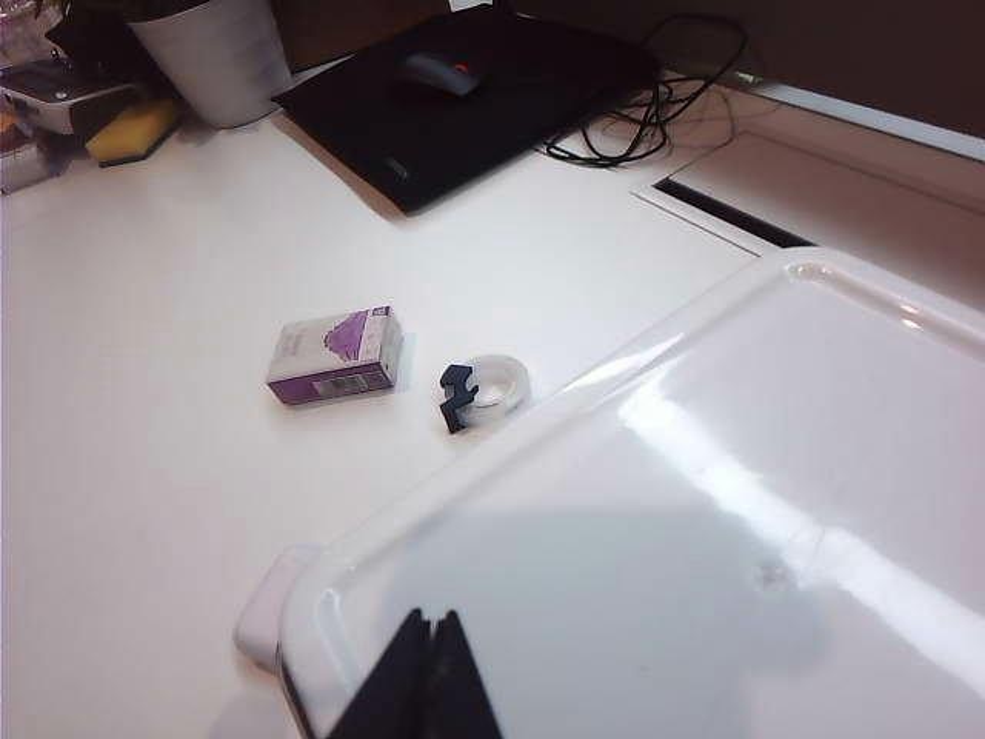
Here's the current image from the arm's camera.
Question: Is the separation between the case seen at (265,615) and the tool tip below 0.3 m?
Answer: Yes.

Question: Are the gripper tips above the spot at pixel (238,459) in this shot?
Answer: No.

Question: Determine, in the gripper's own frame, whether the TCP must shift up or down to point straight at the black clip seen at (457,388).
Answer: Down.

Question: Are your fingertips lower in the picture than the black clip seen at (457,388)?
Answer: Yes.

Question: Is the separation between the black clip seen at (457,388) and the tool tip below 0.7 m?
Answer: Yes.

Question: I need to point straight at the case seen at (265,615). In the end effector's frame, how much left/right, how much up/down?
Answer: Left: 0.099 m, down: 0.176 m.

